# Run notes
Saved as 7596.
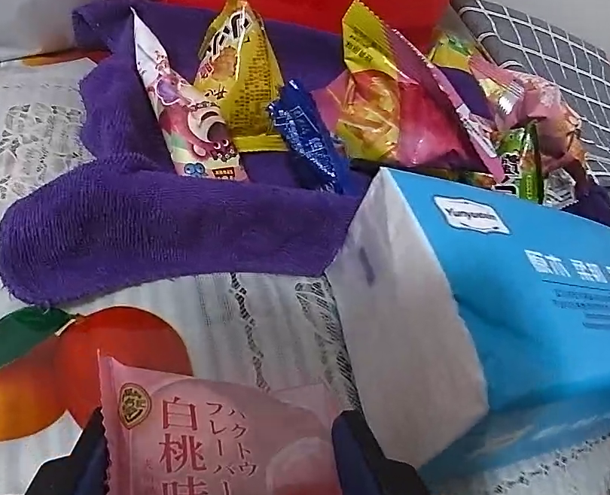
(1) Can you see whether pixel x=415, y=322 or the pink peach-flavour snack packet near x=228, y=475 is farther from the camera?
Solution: pixel x=415, y=322
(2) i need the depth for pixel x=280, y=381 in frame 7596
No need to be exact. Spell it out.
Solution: fifteen centimetres
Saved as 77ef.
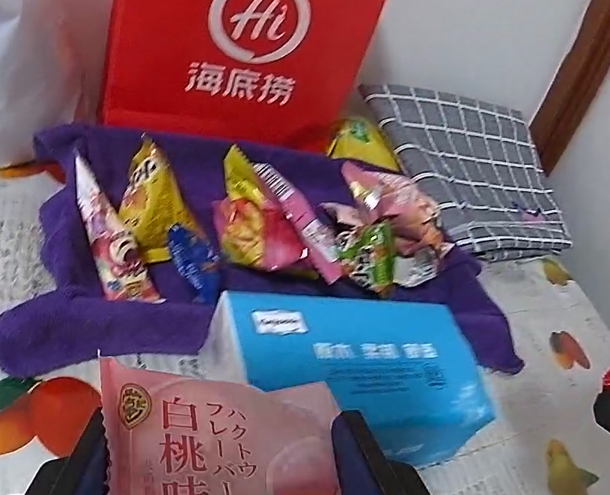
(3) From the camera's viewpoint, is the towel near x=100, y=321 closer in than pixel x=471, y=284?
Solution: yes
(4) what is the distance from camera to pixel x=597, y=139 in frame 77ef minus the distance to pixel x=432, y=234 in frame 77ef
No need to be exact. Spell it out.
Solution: thirty-one centimetres
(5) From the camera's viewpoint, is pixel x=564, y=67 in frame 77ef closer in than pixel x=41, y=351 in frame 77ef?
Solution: no
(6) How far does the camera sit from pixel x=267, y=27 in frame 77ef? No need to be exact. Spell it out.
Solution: thirty-six centimetres
